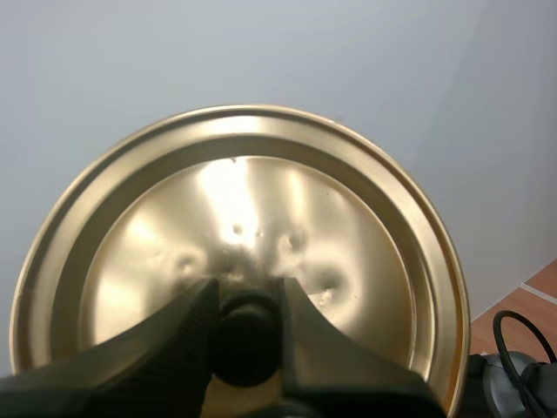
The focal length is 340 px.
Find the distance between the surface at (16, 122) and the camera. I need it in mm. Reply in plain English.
The z-distance from the camera to the surface at (16, 122) is 349 mm.
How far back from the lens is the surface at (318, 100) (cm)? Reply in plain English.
The z-distance from the camera to the surface at (318, 100) is 44.4 cm.
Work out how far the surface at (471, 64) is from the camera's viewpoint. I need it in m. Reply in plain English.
The depth of the surface at (471, 64) is 0.504 m.
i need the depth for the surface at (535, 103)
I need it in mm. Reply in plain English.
The surface at (535, 103) sits 558 mm from the camera.
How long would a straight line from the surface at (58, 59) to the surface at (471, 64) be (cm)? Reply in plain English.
The surface at (58, 59) and the surface at (471, 64) are 54.2 cm apart.
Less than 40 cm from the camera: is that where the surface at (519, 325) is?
no
